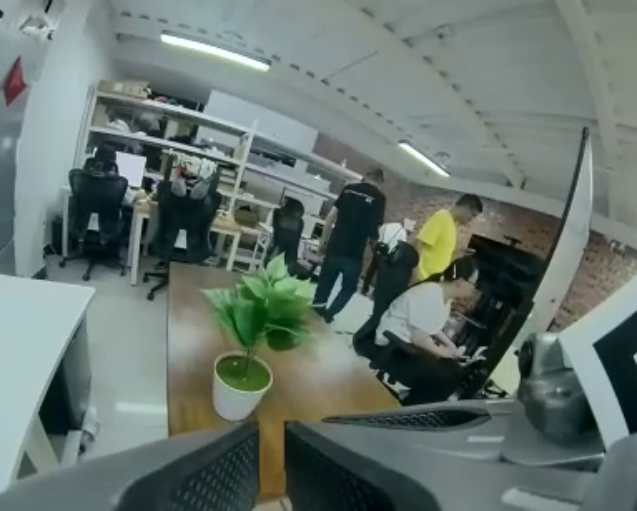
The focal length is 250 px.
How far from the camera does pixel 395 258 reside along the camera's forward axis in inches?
66.18

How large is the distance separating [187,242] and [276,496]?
2.06 m

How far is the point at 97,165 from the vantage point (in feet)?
5.15

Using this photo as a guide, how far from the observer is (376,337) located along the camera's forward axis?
4.822 feet

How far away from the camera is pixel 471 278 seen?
5.397ft

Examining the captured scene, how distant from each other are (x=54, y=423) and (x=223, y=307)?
1.08 m

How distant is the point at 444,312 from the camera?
1.51m

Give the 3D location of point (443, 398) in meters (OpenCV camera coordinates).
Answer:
(0.792, 0.830, 1.329)

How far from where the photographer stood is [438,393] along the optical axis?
1.33m

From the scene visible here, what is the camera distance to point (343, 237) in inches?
91.50

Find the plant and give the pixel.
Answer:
[243,340]

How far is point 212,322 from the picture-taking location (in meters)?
0.68

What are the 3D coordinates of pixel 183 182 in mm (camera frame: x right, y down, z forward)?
(-960, -570, 1677)
